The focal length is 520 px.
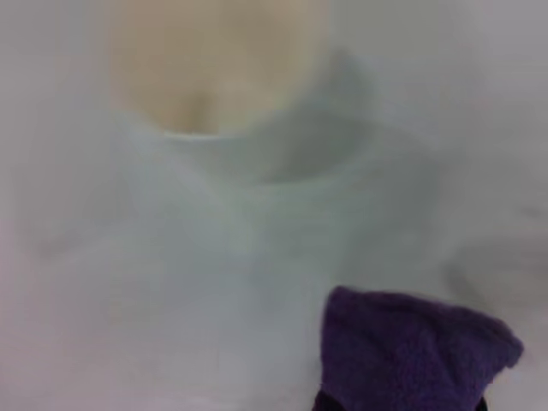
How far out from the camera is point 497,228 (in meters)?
0.231

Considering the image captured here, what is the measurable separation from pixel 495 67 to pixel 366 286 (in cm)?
12.5

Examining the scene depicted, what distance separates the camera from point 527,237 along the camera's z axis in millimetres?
230

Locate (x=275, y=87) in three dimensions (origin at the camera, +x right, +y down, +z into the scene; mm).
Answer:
(-2, -59, 256)

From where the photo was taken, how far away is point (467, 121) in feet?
0.808

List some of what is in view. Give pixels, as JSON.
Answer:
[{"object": "rag", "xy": [412, 356]}]

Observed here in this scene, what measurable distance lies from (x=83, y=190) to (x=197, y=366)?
0.325ft

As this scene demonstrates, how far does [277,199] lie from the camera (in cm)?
24.0

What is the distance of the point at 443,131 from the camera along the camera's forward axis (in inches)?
9.66

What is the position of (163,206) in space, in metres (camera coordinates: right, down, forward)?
(-0.054, 0.000, 0.243)

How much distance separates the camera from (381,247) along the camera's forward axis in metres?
0.231

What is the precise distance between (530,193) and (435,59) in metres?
0.078

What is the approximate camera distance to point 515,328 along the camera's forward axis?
0.219 metres

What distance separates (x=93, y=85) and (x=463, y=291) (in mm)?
203

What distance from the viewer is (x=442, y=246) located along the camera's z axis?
230mm
